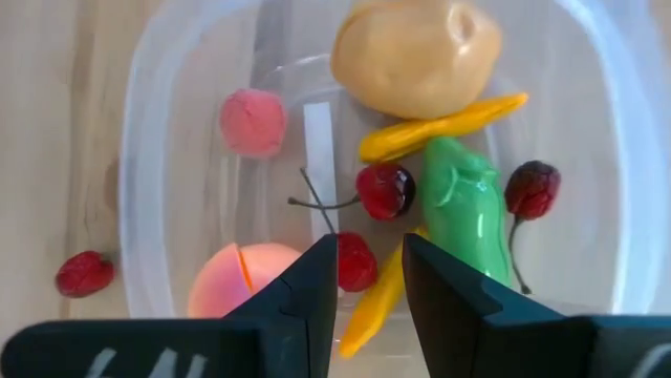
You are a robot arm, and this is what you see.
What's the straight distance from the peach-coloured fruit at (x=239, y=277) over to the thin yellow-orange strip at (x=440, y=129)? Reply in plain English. It comes to 3.8 inches.
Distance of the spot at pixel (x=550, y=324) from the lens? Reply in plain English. Somewhere near 1.7 inches.
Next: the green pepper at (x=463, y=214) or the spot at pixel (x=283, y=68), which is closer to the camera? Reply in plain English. It looks like the green pepper at (x=463, y=214) is nearer.
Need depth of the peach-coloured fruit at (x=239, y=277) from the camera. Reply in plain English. 5.0 inches, roughly.
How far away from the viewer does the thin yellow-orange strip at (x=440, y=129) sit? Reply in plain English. Roughly 5.3 inches.
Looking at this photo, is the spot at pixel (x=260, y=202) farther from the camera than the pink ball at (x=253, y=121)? Yep.
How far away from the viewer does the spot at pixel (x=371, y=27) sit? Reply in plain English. About 4.6 inches from the camera.
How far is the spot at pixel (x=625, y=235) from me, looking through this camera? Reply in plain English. The depth is 5.9 inches.
